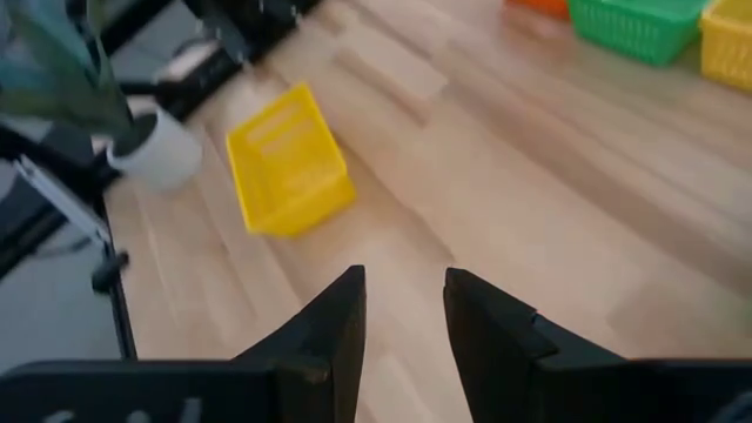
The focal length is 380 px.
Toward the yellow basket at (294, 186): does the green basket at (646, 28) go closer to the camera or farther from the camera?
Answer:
farther
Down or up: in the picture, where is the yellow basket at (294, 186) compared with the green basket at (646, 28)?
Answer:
down
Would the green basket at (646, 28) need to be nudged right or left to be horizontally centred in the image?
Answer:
left
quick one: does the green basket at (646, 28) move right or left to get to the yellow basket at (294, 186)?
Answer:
left
